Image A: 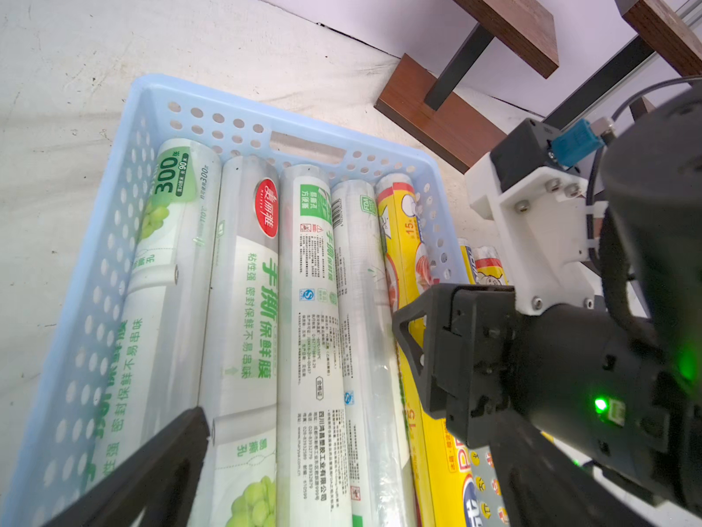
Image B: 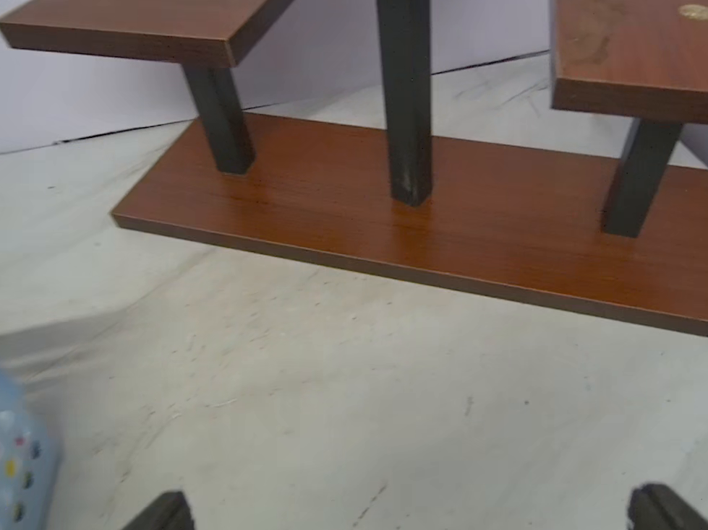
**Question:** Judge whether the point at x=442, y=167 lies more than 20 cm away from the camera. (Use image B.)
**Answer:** yep

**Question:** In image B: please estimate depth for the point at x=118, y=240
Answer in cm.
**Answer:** 42.6 cm

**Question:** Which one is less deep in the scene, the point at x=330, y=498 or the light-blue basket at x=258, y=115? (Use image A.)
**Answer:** the point at x=330, y=498

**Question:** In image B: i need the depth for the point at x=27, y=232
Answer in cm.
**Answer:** 44.7 cm

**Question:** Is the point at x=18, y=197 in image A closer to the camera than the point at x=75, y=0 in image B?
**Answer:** yep

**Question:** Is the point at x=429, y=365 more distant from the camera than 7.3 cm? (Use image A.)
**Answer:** yep

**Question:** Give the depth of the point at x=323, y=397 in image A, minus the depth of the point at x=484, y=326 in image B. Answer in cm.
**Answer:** -12.8 cm

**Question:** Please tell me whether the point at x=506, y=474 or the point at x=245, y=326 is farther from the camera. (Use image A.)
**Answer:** the point at x=245, y=326

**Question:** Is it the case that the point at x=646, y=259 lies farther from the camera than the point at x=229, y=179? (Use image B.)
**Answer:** nope

